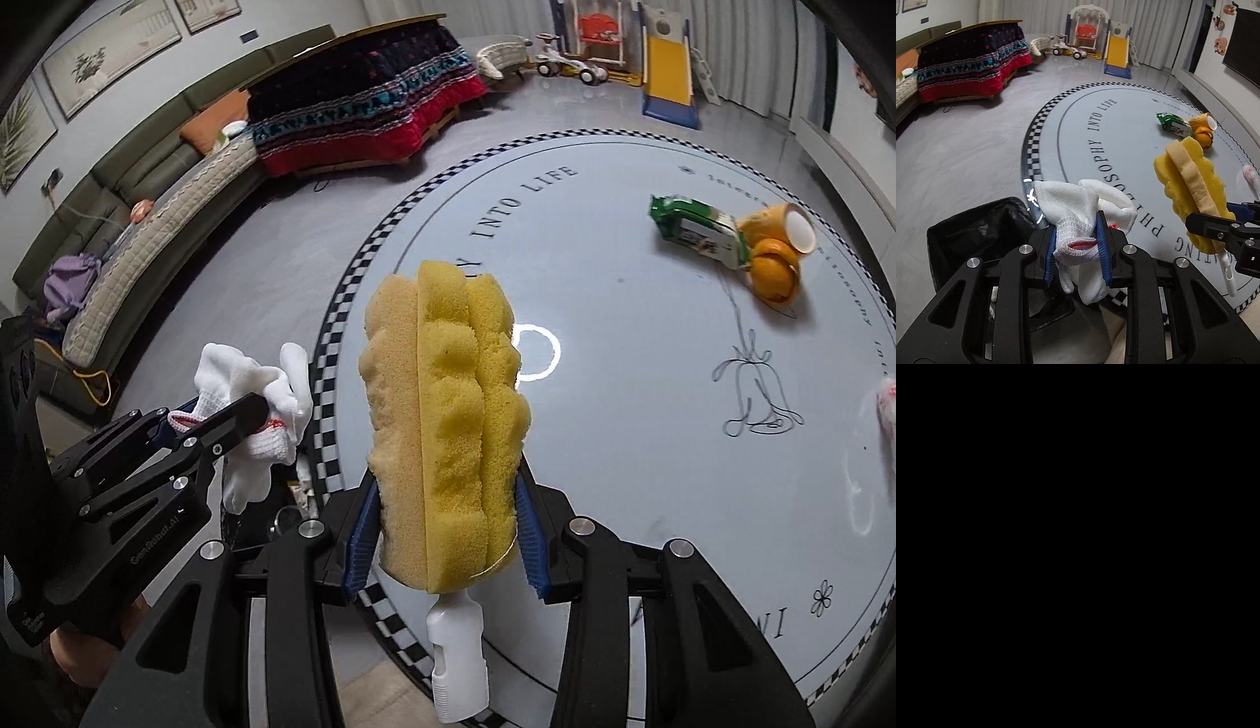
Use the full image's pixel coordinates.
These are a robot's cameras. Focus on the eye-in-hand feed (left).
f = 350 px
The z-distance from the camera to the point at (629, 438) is 20 centimetres.
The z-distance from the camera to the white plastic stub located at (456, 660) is 8 centimetres.
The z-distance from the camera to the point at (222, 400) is 15 centimetres.
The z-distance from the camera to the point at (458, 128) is 145 centimetres.
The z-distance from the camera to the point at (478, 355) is 11 centimetres.
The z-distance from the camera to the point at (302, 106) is 104 centimetres.
